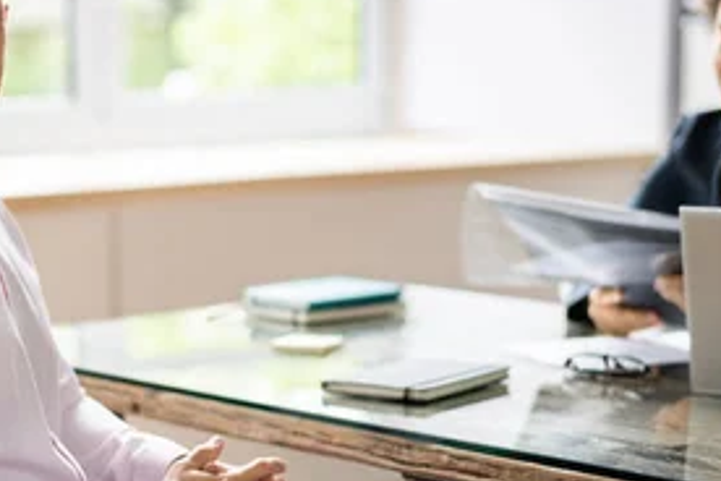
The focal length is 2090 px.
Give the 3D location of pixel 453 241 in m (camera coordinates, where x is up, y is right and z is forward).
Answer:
(0.00, 0.22, 4.95)

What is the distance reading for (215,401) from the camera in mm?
2505

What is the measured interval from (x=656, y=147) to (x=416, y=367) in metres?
2.89

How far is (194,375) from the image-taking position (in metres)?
2.64

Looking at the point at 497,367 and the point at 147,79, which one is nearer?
the point at 497,367

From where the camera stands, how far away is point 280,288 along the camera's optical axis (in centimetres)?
308

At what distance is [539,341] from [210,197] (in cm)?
176

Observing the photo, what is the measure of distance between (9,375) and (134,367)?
73cm

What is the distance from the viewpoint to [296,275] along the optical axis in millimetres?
4677

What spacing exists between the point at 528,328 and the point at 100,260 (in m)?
1.56

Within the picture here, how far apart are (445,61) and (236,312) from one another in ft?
9.58

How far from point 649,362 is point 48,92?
293cm

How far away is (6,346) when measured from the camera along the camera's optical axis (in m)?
1.97

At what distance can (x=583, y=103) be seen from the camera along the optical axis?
18.7 ft

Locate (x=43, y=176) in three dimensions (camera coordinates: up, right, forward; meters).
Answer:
(0.14, -0.69, 4.56)

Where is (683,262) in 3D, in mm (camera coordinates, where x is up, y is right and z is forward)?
(-27, 390, 2543)

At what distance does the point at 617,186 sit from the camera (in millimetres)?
5242

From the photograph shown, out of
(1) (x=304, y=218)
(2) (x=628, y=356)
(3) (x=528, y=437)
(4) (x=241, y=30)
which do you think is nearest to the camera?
(3) (x=528, y=437)

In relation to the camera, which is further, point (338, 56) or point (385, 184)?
point (338, 56)

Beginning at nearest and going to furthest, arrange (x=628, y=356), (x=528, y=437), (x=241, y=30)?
(x=528, y=437) → (x=628, y=356) → (x=241, y=30)

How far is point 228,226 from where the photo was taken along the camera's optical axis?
4557 millimetres

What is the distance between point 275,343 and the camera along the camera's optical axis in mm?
2818

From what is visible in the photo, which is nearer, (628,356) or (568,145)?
(628,356)
